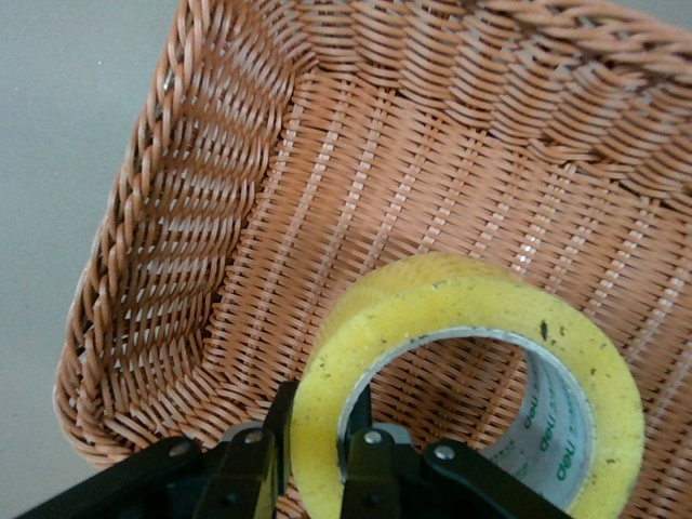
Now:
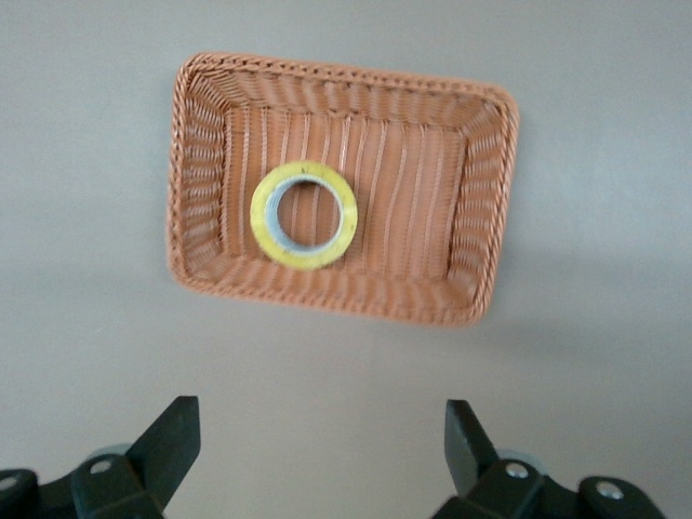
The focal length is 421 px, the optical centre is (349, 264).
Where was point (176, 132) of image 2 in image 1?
[167, 79]
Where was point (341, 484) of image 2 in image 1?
out of view
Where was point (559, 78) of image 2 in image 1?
out of view
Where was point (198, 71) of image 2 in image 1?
out of view
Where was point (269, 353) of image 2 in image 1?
out of view
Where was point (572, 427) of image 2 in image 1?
out of view
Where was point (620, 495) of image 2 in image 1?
on the gripper
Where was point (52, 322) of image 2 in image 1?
out of view
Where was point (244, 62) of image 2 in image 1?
out of view
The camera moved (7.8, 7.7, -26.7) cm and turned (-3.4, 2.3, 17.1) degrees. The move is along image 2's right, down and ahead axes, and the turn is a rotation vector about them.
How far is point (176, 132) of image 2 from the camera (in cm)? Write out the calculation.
Same point in image 1: (167, 79)
Lens distortion: small
Without the rotation = (167, 79) rotated by (3.4, -2.3, -17.1) degrees = (89, 112)
Shift in x = 89 - 176 = -87 px
Pixels from centre = 89 - 349 = -260 px
Depth = (focal length * move right - pixels from centre * move ahead) / shift = (421 * 7.8 - (-260) * (-26.7)) / (-87) = (3283.8 - 6942) / (-87) = -3658.2 / (-87) = 42.0 cm
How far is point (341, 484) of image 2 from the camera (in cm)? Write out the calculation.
Same point in image 1: out of view, so can't triangulate
Depth by eye ≈ 54.2 cm
